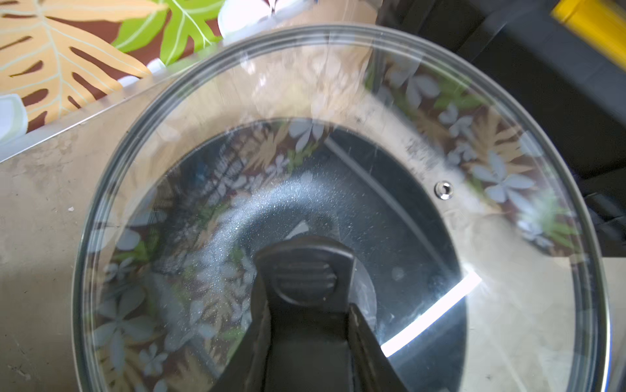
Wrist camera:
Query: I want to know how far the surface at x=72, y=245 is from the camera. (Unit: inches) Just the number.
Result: 9.8
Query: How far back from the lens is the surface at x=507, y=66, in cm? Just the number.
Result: 22.6
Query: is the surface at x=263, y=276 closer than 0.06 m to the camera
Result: No.
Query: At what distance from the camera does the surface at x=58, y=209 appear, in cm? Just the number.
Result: 25.8
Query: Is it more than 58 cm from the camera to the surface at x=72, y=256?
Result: No.
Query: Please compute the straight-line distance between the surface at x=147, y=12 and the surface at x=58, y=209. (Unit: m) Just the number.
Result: 0.261
